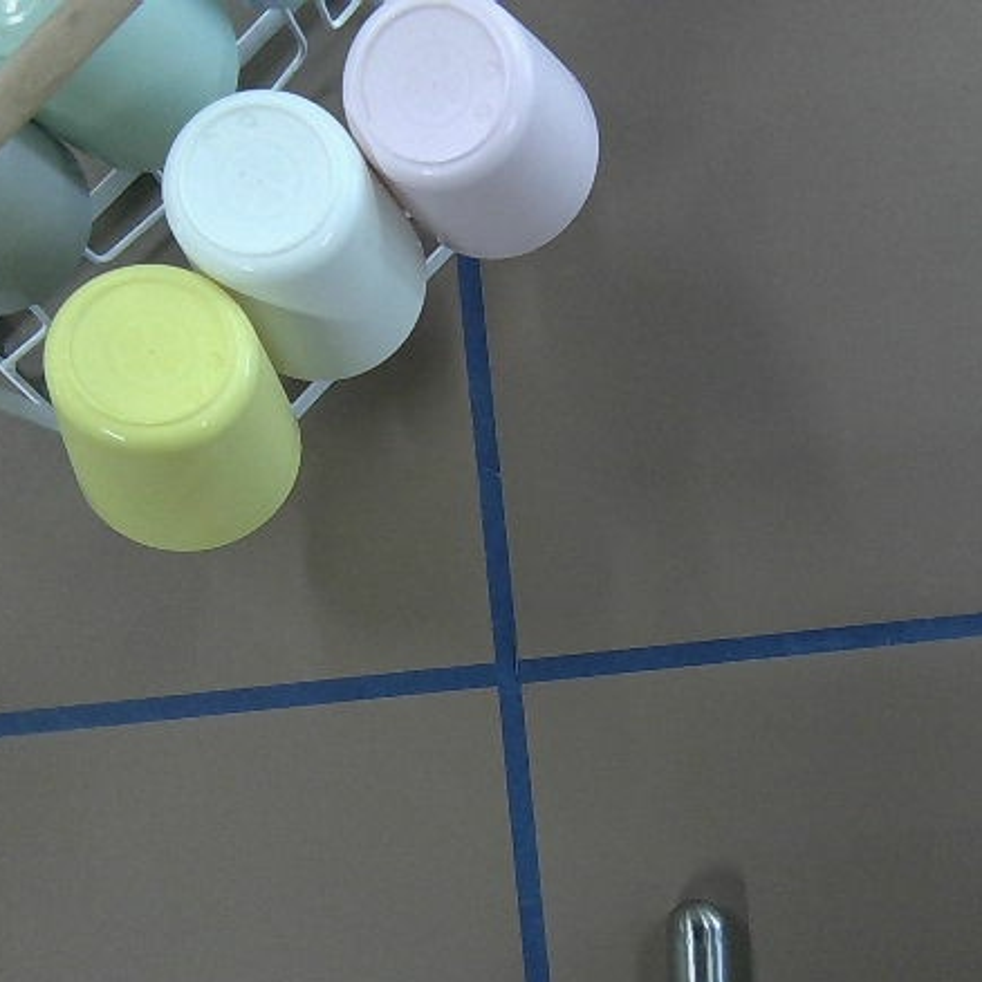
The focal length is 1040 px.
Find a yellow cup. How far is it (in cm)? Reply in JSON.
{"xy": [171, 409], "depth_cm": 29.0}
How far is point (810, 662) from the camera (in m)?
0.433
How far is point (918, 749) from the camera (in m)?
0.429
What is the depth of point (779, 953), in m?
0.422
